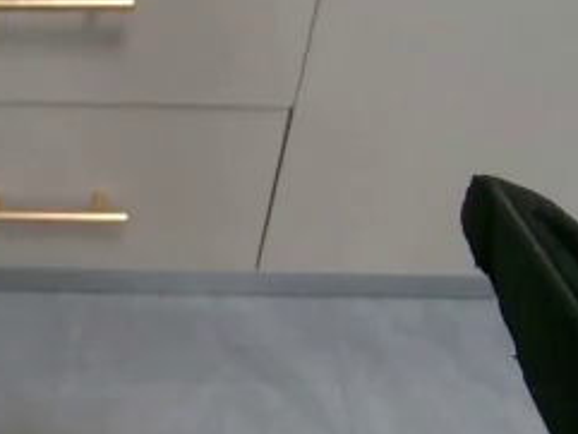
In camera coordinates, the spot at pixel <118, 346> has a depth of 29.8 in.
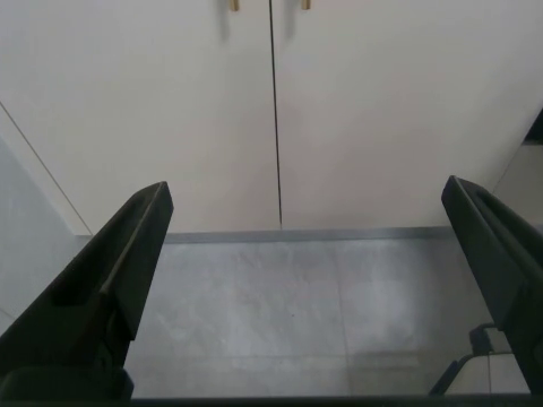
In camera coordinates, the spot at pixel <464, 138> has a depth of 22.1 in.
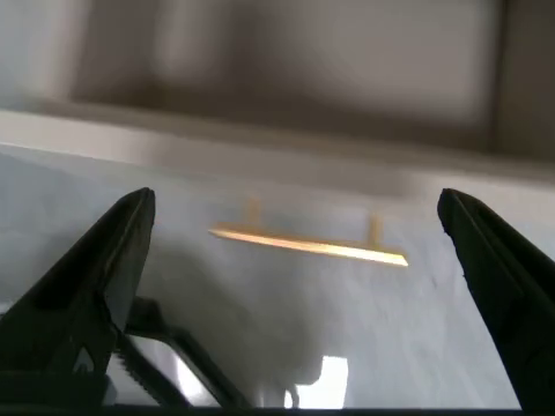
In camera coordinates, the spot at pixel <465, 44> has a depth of 13.7 in.
